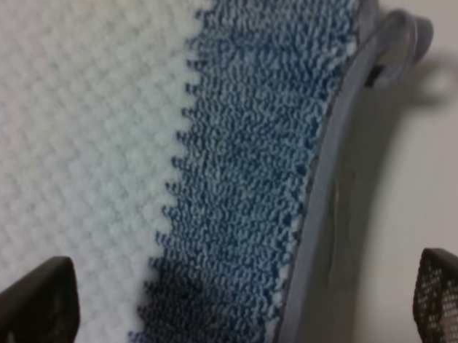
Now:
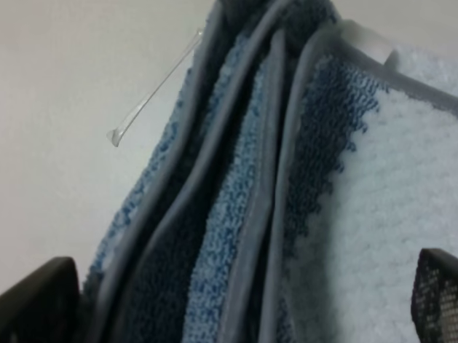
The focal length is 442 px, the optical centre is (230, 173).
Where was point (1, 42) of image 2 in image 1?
out of view
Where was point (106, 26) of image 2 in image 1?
out of view
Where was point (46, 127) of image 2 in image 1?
out of view
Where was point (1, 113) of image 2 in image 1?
out of view
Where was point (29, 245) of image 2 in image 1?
out of view
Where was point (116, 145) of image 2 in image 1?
out of view
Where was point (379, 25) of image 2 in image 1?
out of view
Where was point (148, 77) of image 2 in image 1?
out of view
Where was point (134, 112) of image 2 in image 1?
out of view
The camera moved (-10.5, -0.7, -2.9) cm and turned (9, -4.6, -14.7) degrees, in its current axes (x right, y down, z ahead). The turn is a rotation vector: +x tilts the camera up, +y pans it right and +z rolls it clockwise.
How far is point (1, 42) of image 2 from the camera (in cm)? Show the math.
Same point in image 1: out of view, so can't triangulate
Depth by eye ≈ 28.4 cm
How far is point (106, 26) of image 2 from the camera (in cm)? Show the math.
Same point in image 1: out of view, so can't triangulate
Depth by eye ≈ 26.9 cm
